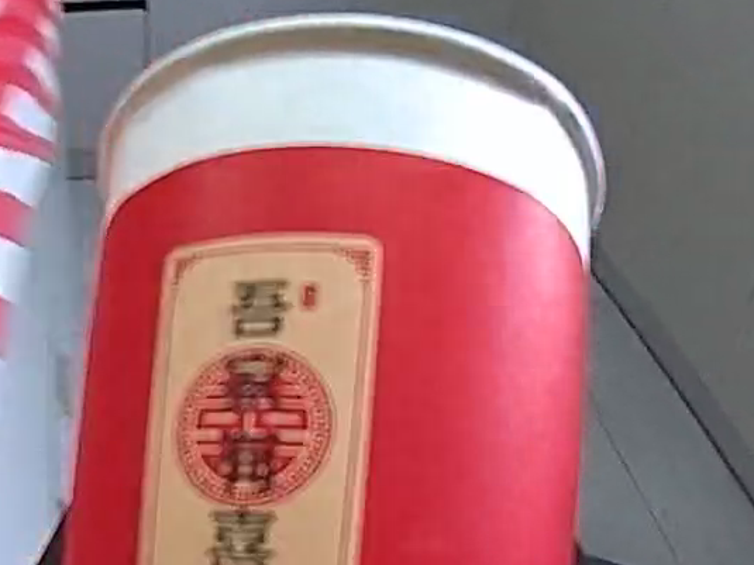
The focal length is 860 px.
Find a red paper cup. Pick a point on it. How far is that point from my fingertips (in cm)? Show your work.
Where the fingertips would meet: at (303, 521), depth ≈ 13.1 cm
Red paper cup: at (319, 534), depth ≈ 7.5 cm
Ahead = object depth - fingertip depth = 7.5 - 13.1 = -5.6 cm
Right of the fingertips ≈ 0.1 cm
Down from the fingertips ≈ -1.4 cm
Straight-line distance = √(ahead² + right² + down²) = √((-5.6)² + 0.1² + (-1.4)²) = 5.8 cm
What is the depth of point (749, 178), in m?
1.268
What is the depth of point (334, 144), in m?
0.087
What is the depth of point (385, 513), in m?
0.076
